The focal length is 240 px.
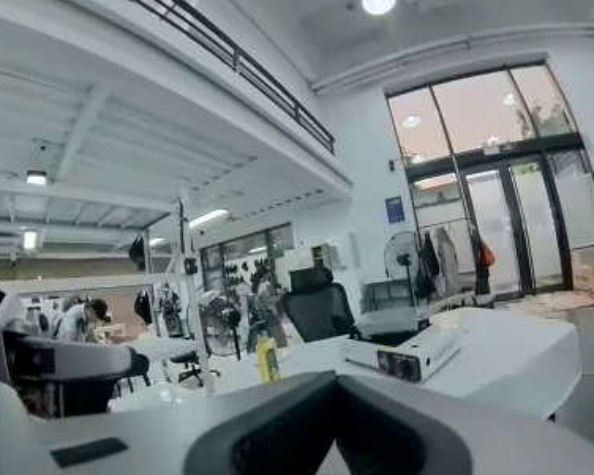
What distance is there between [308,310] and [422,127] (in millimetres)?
4352

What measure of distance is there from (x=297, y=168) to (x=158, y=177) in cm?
194.5

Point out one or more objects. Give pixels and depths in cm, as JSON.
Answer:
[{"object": "stove", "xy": [408, 360], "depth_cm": 49.4}]

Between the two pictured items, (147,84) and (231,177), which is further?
(231,177)

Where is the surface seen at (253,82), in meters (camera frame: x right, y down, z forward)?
(-0.570, -1.874, 2.658)

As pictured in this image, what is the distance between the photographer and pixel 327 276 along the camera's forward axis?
166.2 centimetres

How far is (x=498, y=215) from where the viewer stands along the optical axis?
10.496 ft

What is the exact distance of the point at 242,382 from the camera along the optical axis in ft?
2.302

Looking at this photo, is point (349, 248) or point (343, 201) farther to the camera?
point (343, 201)

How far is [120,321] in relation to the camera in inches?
199.58

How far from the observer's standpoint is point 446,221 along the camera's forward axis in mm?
3651

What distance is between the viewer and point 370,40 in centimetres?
399.9

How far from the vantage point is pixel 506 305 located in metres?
2.833

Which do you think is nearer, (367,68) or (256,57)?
(256,57)

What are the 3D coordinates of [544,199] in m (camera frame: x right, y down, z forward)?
(4.183, -0.750, 2.768)

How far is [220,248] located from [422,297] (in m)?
4.822

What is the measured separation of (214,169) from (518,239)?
16.293 feet

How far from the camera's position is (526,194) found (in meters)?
2.941
